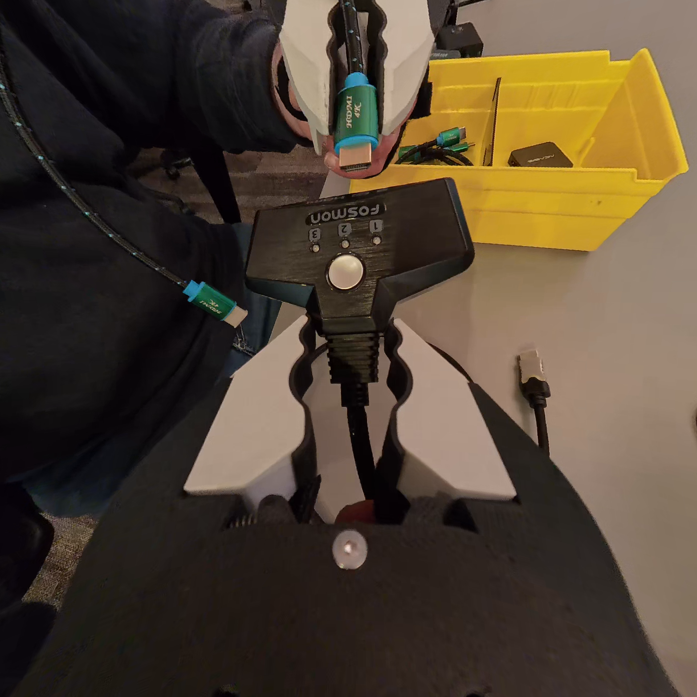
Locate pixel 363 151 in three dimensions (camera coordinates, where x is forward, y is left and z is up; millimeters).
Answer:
(125, -7, 84)

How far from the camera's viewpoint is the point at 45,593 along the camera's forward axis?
88.2 centimetres

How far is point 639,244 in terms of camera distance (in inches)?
13.11

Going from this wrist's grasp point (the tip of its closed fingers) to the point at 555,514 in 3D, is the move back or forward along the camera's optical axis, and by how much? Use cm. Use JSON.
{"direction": "back", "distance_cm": 9.4}

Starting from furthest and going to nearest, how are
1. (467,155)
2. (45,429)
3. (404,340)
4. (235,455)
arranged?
(467,155) > (45,429) > (404,340) > (235,455)

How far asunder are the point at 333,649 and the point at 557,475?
0.188 ft

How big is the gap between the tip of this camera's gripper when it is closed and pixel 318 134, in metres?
0.11

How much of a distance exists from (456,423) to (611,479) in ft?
0.86

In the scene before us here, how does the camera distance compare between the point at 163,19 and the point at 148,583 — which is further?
the point at 163,19

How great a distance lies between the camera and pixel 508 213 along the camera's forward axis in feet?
1.02

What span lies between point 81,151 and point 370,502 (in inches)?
14.17

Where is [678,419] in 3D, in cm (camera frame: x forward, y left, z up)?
(25.2, -28.4, -6.1)

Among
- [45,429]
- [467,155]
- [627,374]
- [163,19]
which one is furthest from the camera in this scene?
[467,155]

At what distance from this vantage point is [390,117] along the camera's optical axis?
0.13m

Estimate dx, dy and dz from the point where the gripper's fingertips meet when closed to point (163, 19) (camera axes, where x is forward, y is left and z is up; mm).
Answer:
(149, 191, 324)

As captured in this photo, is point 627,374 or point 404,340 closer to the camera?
point 404,340

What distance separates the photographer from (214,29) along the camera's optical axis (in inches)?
11.71

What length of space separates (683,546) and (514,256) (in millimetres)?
293

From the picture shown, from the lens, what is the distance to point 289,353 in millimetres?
105

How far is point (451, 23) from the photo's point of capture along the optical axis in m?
0.66

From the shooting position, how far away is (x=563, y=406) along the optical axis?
0.882 feet

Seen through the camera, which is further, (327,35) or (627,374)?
(627,374)

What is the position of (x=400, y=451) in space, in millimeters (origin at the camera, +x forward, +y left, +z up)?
(71, -13, -25)

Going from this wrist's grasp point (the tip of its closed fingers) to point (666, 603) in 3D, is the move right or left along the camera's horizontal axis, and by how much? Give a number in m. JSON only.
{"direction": "right", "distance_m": 0.221}

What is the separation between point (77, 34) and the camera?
10.34 inches

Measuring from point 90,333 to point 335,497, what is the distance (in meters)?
0.25

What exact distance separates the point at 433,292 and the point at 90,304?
33.0 centimetres
